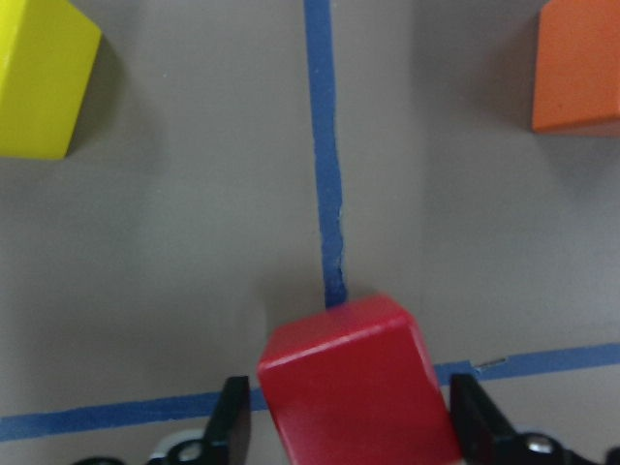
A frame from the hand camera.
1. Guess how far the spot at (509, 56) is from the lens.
17.4 cm
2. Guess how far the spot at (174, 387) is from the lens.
17.9 cm
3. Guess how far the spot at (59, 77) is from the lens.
13.8 cm
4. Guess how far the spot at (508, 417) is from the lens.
12.9 cm
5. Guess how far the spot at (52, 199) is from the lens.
16.7 cm
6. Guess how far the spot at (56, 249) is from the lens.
16.9 cm
